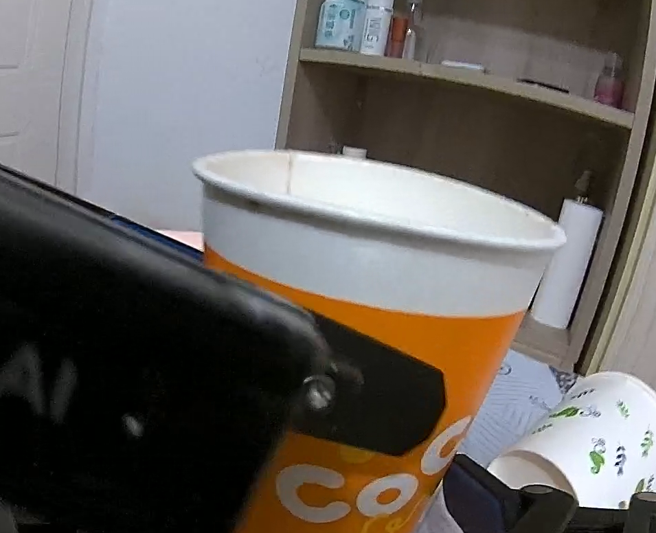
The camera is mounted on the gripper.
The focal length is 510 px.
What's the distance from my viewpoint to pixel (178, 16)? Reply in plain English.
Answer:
It's 1172 mm away.
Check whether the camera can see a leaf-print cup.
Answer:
Yes
